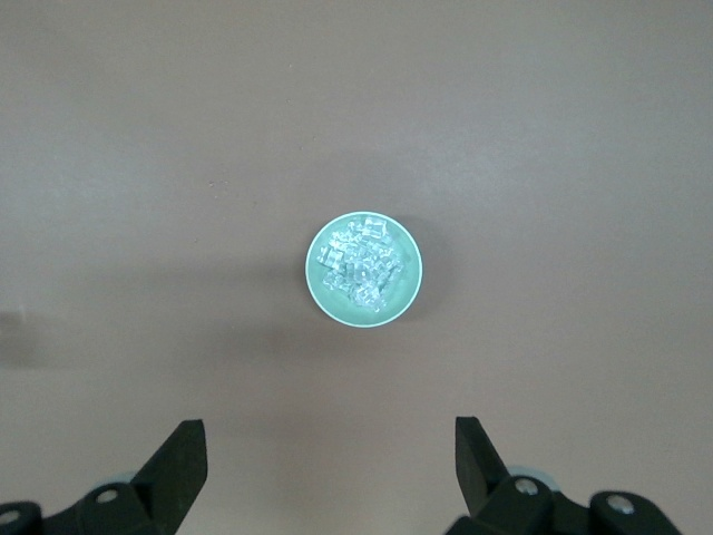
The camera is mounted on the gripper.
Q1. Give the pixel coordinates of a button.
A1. No button in view, so I can't say.

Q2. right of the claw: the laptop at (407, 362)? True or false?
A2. This image doesn't seem to have a laptop in it.

Q3. Point to the bowl, then give the depth in cm.
A3. (408, 292), 51 centimetres

